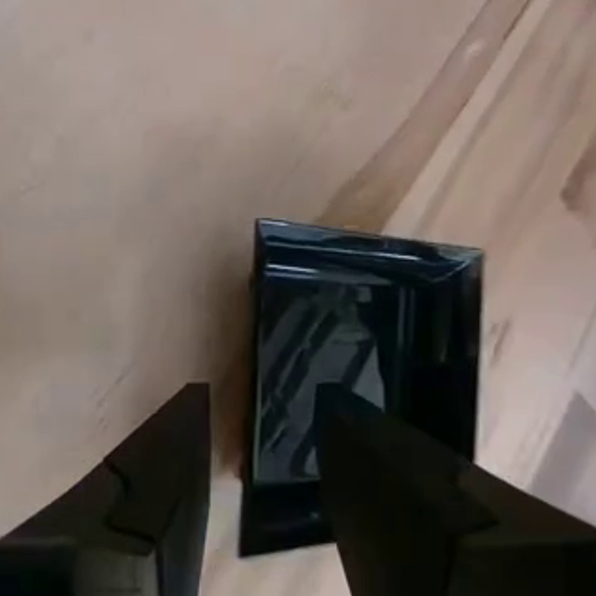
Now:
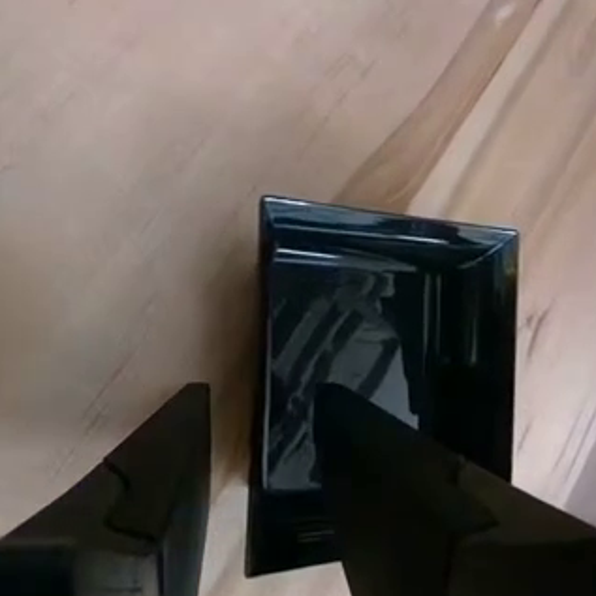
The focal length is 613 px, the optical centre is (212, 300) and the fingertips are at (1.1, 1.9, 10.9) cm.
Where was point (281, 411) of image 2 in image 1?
[265, 406]
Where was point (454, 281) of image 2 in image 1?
[426, 293]
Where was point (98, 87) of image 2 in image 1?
[109, 116]
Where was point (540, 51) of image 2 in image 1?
[507, 83]
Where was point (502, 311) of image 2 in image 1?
[470, 318]
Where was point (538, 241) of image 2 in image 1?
[503, 255]
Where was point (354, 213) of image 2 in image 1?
[337, 233]
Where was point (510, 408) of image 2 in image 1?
[474, 409]
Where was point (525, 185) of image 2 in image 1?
[492, 204]
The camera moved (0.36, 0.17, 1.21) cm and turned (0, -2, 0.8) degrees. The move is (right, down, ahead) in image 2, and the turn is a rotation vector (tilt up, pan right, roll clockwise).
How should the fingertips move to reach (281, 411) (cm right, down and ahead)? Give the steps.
Same point in image 1: (265, 406)
Lens distortion: small
Corrected for the turn = (265, 406) rotated by (0, 2, -0.8) degrees = (288, 405)
Shift in x = 288 - 281 = 7 px, too small to triangulate
Estimated depth ≈ 11.8 cm
Right of the camera = (x - centre x) * depth / focal length = (281 - 212) * 11.8 / 613 = 1.3 cm
Down from the camera = (y - centre y) * depth / focal length = (411 - 300) * 11.8 / 613 = 2.1 cm
From the fingertips = (right, down, depth) - fingertips = (1.3, 2.1, 11.8) - (1.1, 1.9, 10.9) = (0.2, 0.2, 0.9) cm
Between the fingers? maybe
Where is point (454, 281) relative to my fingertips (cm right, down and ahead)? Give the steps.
Same point in image 1: (426, 293)
Lens distortion: small
Corrected for the turn = (426, 293) rotated by (0, 2, -0.8) degrees = (450, 290)
Shift in y = 290 - 281 = 9 px, too small to triangulate
Estimated depth ≈ 13.2 cm
Right of the camera = (x - centre x) * depth / focal length = (454 - 212) * 13.2 / 613 = 5.2 cm
Down from the camera = (y - centre y) * depth / focal length = (281 - 300) * 13.2 / 613 = -0.4 cm
From the fingertips = (right, down, depth) - fingertips = (5.2, -0.4, 13.2) - (1.1, 1.9, 10.9) = (4.1, -2.3, 2.3) cm
Between the fingers? no
